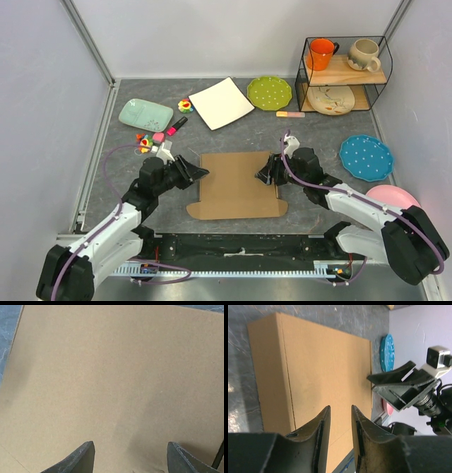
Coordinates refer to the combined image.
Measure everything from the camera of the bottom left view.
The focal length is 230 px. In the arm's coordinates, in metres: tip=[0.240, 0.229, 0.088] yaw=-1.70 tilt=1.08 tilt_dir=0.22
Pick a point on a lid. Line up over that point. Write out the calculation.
Lid: at (135, 368)
Spot straight below the gripper: (143, 447)
Gap right in the image ≈ -0.005 m
Gap up in the image ≈ 0.058 m
Image right, in the arm's axes = (cos(yaw), sin(yaw)) = (cos(-1.70), sin(-1.70)) = (-0.129, -0.992)
Image up, in the arm's axes = (-sin(yaw), cos(yaw)) = (0.992, -0.129)
Move = gap right * image right + gap up * image up = -0.005 * (-0.129, -0.992) + 0.058 * (0.992, -0.129) = (0.058, -0.003) m
Goal = tip + move = (0.240, 0.229) + (0.058, -0.003) = (0.298, 0.226) m
Length of the move = sqrt(0.058^2 + (-0.003)^2) = 0.058 m
Lined up to begin with (within 0.02 m)? 0.058 >= 0.02, so no
